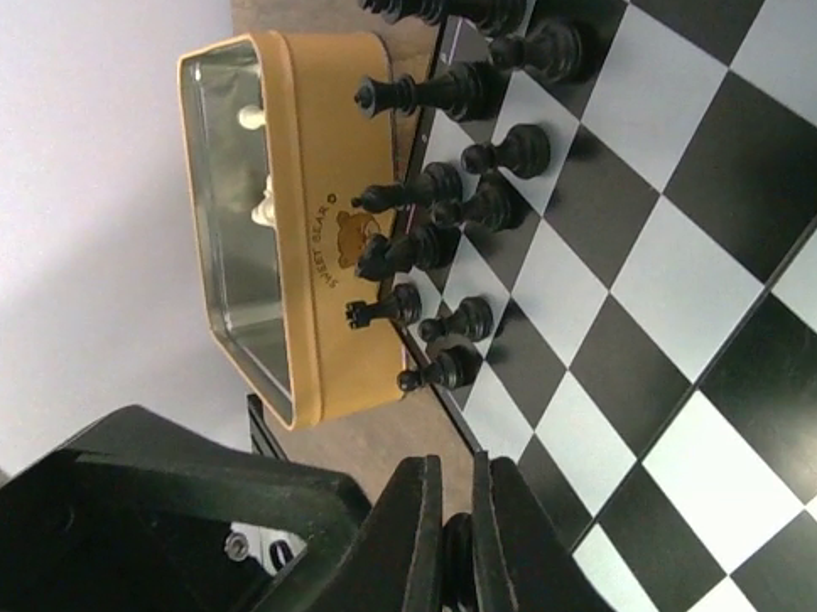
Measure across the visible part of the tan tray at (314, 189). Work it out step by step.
Physical span ≈ 17.3 cm
Opposite edges: (281, 32), (308, 426)
Span in the image = √((308 - 281)² + (426 - 32)²) = 395 px
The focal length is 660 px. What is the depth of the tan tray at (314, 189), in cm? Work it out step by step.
Distance = focal length · physical span / span in the image = 660 · 17.3 / 395 = 28.9 cm
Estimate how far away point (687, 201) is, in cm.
14.6
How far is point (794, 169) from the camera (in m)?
0.124
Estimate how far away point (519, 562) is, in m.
0.063
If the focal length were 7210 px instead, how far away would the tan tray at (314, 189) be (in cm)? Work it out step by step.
Distance = focal length · physical span / span in the image = 7210 · 17.3 / 395 = 315.8 cm
